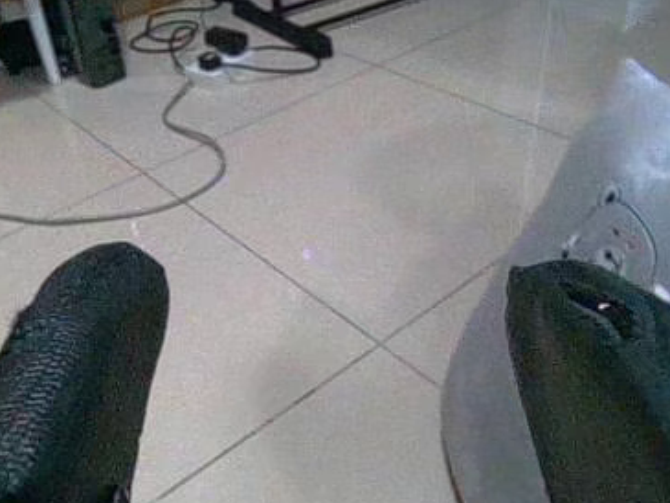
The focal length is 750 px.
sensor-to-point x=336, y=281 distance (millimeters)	1020
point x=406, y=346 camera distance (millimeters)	924
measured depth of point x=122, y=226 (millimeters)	1139
